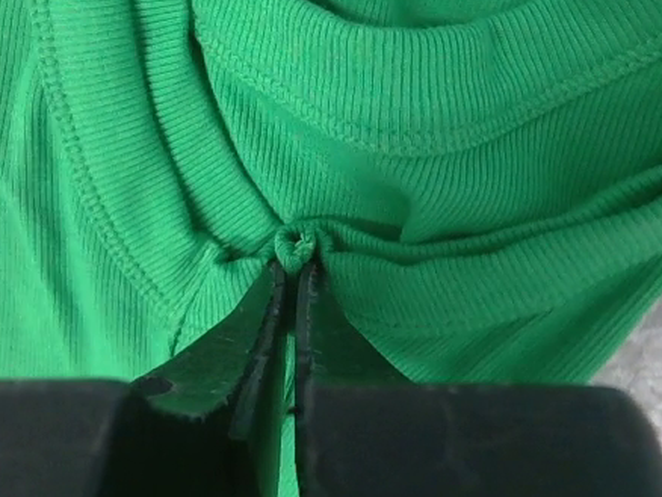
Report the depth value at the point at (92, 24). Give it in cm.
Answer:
The depth is 12.7 cm.
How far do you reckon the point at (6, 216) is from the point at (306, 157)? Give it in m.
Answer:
Approximately 0.085 m.
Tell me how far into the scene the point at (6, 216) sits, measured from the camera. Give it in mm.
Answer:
Looks like 157 mm.
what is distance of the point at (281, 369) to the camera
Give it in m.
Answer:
Around 0.087 m.
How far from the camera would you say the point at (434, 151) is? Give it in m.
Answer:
It's about 0.127 m away.
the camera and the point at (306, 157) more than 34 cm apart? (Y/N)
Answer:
N
